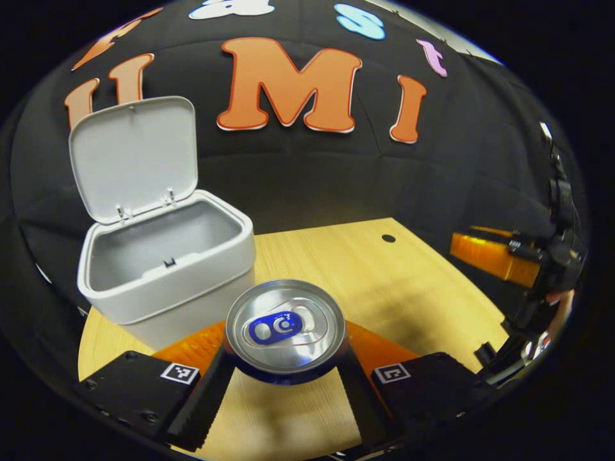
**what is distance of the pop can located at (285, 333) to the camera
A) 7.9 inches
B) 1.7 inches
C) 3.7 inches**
C

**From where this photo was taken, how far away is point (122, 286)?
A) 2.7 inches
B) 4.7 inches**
B

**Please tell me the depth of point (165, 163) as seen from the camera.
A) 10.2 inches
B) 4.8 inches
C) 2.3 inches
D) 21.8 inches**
A

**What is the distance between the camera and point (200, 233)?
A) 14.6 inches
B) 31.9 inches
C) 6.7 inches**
A

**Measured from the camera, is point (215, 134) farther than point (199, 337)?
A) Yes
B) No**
A

